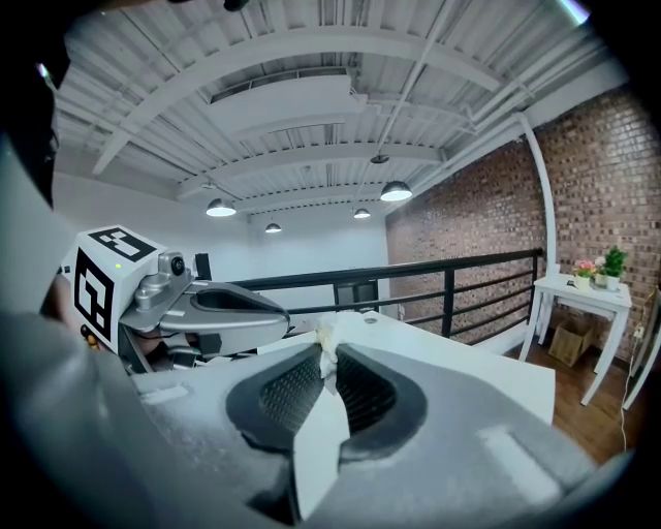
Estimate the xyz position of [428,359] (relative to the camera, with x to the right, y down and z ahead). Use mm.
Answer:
(292, 280, 394)

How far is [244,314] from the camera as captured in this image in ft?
0.400

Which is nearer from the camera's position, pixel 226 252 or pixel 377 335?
pixel 377 335

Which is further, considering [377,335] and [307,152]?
[307,152]

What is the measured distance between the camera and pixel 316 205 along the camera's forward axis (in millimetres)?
5484

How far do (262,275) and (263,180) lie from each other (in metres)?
3.335

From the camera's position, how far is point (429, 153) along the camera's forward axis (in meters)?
2.341

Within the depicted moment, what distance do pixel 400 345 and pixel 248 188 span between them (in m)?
4.436

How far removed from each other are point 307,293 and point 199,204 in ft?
13.324

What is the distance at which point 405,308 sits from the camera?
16.147ft

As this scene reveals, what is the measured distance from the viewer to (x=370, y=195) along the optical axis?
4809 mm

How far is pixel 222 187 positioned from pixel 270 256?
2887 millimetres

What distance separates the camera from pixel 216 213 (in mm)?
2213

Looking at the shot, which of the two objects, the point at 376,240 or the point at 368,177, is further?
the point at 376,240

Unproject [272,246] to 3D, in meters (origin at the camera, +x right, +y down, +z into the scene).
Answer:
(-2.181, -0.752, 5.485)

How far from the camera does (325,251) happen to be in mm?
5709

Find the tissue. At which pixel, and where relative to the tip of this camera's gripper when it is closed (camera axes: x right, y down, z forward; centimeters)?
(325, 337), offset (0.3, -0.5, -0.4)

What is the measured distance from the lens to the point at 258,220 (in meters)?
5.402
